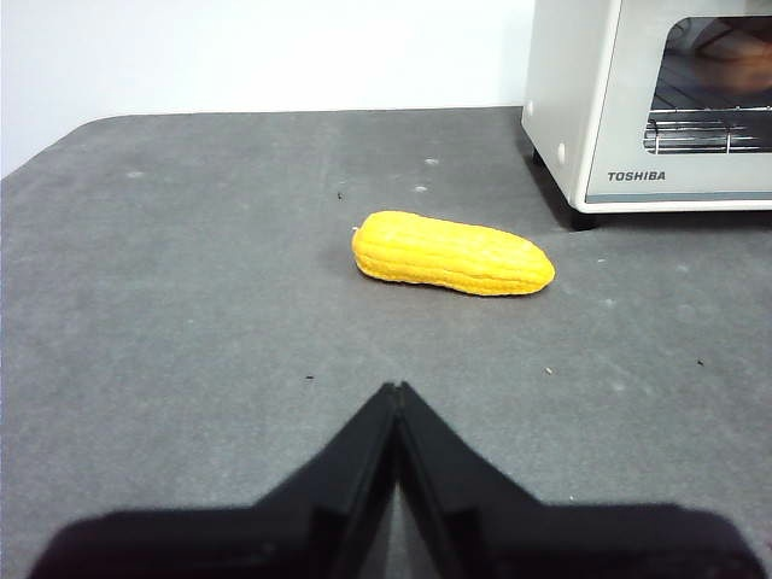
**Question:** Does reaching the corn cob at [452, 253] mean moving the hand left or right?
**Answer:** Right, I think.

**Question:** How far must the end effector move forward until its tips are level with the corn cob at [452, 253]?
**Answer:** Looks like 0.233m.

